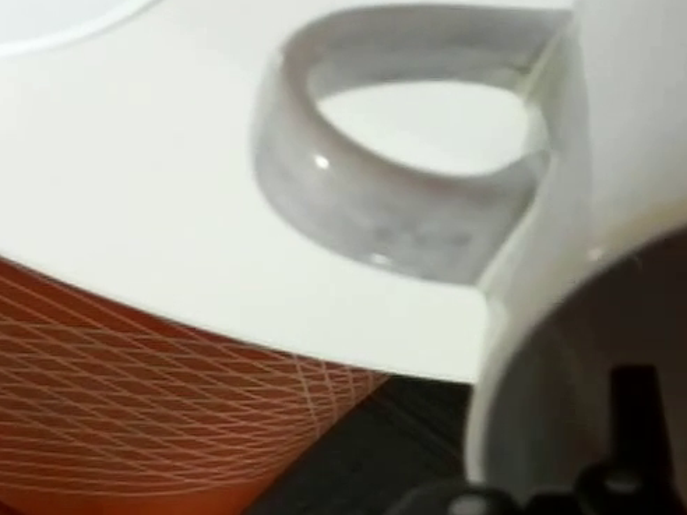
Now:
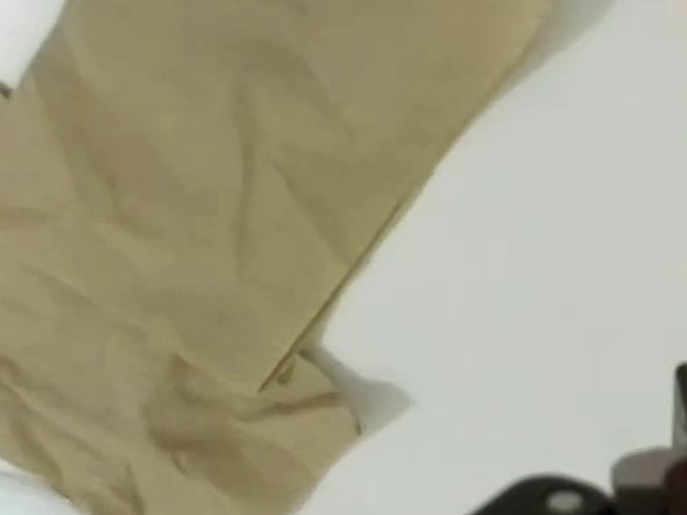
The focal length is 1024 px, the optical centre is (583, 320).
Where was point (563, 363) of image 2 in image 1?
out of view
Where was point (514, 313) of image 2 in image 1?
out of view
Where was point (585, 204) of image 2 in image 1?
out of view
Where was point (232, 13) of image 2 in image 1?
out of view
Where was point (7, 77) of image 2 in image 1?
out of view
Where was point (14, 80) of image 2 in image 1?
out of view
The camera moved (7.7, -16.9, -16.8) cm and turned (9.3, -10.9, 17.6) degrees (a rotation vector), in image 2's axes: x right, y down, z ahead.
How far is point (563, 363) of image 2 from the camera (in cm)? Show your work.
Same point in image 1: out of view, so can't triangulate
Estimated depth: about 32.7 cm
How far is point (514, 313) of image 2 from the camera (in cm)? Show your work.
Same point in image 1: out of view, so can't triangulate
Estimated depth: about 31.8 cm
